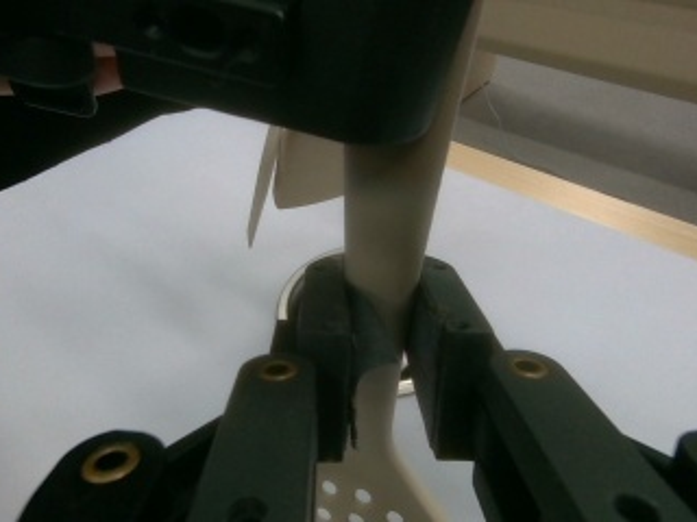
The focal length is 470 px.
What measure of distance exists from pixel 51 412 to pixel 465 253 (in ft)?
1.08

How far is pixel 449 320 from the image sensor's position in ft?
0.26

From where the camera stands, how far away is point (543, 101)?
7.068ft

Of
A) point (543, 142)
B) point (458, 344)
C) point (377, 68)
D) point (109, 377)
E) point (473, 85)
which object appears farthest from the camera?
point (473, 85)

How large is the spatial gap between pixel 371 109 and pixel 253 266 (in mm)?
353

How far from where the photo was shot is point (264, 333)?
344 millimetres

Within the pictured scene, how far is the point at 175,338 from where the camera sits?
0.34m

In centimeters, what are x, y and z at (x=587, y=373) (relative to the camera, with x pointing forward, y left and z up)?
(32.9, -16.4, -7.7)

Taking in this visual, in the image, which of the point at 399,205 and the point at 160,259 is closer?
the point at 399,205

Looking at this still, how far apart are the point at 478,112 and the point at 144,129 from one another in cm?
179.1

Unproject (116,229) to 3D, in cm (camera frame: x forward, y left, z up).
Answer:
(41.8, 20.9, 2.8)

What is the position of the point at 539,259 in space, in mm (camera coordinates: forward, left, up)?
(410, -163, 1)

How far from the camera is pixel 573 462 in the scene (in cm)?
5.3

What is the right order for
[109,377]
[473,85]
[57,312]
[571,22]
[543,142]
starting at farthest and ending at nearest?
1. [473,85]
2. [543,142]
3. [571,22]
4. [57,312]
5. [109,377]

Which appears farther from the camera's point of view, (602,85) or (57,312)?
(602,85)

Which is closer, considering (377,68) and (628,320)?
(377,68)

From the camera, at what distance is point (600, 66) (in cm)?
151.3

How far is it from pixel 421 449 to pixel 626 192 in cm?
169.7

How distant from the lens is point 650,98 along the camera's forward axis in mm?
2189

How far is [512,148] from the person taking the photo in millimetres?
1854

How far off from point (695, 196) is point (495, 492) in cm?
199.4

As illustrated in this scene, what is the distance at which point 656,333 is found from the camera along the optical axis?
0.35m

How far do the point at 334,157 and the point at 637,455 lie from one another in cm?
25.4
